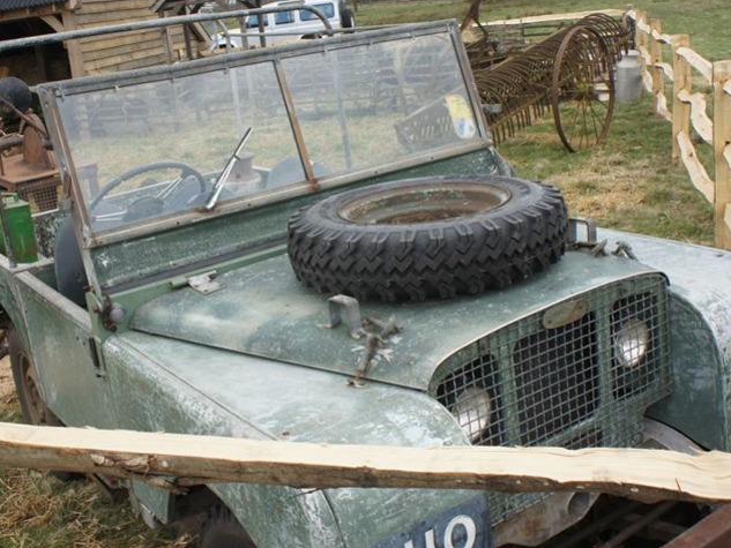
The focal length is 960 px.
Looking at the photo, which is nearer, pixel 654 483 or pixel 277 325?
pixel 654 483

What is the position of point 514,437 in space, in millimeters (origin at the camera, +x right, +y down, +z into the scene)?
(422, 466, 2771)

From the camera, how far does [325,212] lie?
3.28m

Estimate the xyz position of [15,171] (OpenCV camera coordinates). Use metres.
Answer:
(-3.76, -1.10, 10.13)

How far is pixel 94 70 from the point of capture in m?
18.5

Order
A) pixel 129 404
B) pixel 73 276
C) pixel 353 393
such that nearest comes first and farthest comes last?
pixel 353 393
pixel 129 404
pixel 73 276

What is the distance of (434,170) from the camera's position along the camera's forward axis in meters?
4.15

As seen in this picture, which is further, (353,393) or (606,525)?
(606,525)

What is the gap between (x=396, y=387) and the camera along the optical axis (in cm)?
257

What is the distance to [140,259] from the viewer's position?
3.43 metres

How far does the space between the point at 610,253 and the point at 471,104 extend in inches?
51.4

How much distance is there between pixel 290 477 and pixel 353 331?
3.02 ft

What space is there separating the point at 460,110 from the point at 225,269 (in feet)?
4.55

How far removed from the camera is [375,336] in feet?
8.86

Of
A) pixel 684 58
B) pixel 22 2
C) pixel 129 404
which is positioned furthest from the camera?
pixel 22 2

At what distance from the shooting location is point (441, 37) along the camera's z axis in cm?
429

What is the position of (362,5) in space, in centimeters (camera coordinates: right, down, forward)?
(-18, -1223, 4382)

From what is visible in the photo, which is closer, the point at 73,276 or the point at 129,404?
the point at 129,404

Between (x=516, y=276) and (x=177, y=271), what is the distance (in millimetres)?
1268

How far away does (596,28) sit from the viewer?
11552 mm

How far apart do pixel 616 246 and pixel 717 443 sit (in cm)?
73

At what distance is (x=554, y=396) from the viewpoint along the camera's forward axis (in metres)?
2.86

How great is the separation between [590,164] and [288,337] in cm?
814
